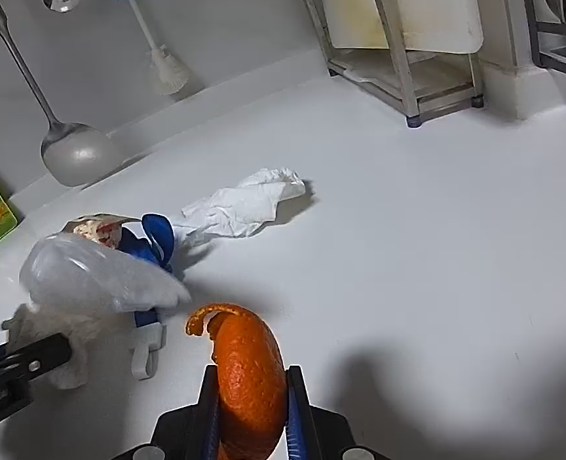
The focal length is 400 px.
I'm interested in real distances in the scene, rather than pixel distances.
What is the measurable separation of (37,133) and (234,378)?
0.517 meters

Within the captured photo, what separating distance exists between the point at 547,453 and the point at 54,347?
0.246 m

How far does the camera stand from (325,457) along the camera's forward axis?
74 mm

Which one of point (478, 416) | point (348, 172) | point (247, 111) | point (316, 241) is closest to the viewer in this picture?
point (478, 416)

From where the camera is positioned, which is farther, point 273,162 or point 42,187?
point 42,187

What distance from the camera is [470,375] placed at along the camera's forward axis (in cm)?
15.0

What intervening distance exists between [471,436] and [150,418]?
15.2 centimetres

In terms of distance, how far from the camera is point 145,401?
191 mm

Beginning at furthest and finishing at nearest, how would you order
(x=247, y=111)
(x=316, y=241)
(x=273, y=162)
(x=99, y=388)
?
1. (x=247, y=111)
2. (x=273, y=162)
3. (x=316, y=241)
4. (x=99, y=388)

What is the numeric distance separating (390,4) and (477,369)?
257 mm

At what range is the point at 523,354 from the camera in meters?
0.148

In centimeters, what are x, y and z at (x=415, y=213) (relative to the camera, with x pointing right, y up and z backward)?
(8.2, 1.2, -24.2)

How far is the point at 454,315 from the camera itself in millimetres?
176

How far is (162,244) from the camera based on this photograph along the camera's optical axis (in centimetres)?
25.0

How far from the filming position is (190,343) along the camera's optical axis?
0.214m

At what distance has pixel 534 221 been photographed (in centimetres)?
20.4

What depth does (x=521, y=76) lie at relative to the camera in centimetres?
27.2

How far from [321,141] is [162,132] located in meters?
0.247

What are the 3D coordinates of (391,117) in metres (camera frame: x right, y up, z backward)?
(0.100, 0.105, -0.354)

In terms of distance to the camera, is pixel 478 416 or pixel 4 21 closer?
pixel 478 416

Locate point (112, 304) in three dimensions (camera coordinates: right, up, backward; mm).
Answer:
(-89, -37, -195)

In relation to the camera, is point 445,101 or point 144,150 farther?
point 144,150

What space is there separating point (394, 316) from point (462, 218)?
0.082m
